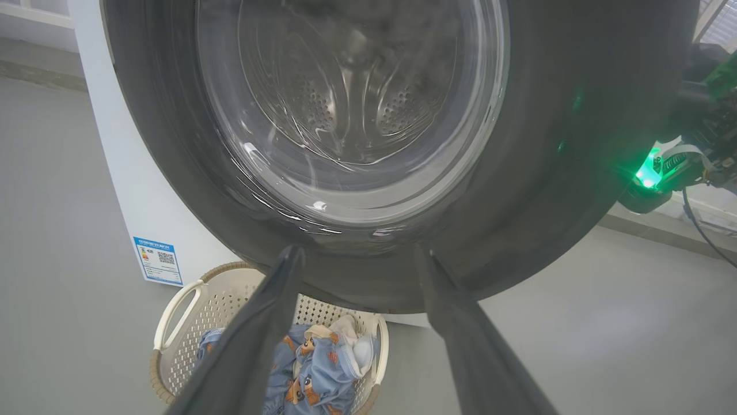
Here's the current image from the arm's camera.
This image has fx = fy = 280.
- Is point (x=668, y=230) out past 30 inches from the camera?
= yes
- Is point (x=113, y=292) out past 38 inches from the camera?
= no
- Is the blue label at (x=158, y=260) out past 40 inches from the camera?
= no
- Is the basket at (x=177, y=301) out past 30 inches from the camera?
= no
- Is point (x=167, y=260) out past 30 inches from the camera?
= no
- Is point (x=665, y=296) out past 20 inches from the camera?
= yes
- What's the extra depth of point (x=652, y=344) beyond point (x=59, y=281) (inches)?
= 9.5
